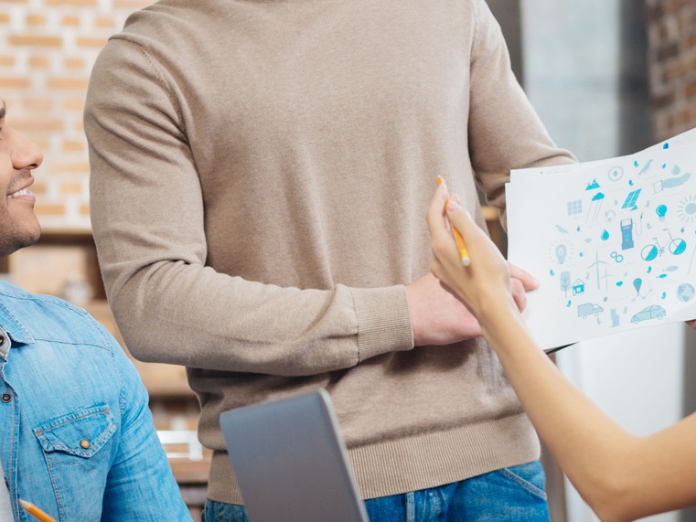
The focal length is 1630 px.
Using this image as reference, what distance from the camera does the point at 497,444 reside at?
1939 mm

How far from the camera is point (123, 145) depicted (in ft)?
6.56

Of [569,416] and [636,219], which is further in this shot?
[636,219]

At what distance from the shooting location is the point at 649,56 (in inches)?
214

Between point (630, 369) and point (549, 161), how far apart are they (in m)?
2.78

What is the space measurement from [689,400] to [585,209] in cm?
312

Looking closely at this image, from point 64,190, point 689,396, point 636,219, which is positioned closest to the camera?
point 636,219

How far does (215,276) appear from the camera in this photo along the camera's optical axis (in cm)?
189

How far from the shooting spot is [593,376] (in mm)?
4719

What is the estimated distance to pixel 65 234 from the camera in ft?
18.9

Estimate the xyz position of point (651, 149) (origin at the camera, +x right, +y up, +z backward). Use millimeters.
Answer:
(333, 122, -1764)

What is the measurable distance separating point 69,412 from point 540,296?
0.61 meters

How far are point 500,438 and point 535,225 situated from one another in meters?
0.27

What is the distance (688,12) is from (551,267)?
141 inches

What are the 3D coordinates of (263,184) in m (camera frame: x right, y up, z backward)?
(-0.10, 0.09, -1.97)

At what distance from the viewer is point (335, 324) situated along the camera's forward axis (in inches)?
72.5

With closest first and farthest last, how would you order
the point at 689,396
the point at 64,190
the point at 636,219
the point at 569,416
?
the point at 569,416
the point at 636,219
the point at 689,396
the point at 64,190

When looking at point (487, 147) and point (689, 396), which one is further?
point (689, 396)

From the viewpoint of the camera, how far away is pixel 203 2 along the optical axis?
6.86 ft

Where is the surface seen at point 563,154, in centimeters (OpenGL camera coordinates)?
(28, 14, -209)

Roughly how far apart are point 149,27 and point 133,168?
0.21 m

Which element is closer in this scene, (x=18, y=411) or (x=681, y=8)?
(x=18, y=411)

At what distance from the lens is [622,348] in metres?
4.75
